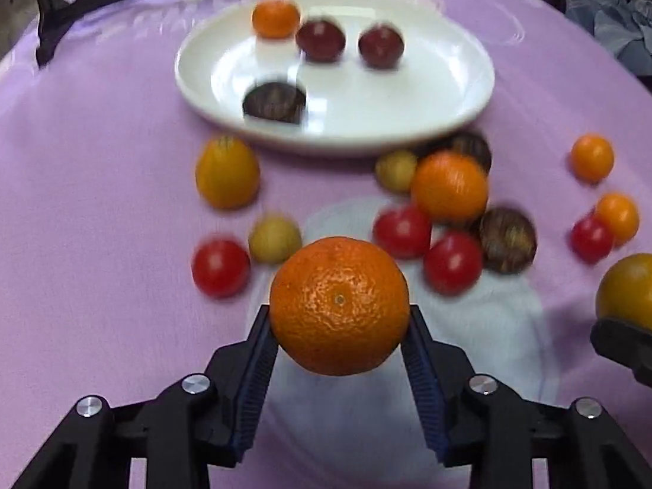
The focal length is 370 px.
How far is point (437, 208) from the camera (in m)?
0.186
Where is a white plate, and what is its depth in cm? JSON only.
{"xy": [361, 109], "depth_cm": 25.5}
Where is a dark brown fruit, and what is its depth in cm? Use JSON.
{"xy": [506, 233], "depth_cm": 18.4}
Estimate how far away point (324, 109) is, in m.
0.254
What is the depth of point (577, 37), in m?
0.393
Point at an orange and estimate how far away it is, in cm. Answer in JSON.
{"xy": [338, 294], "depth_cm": 10.0}
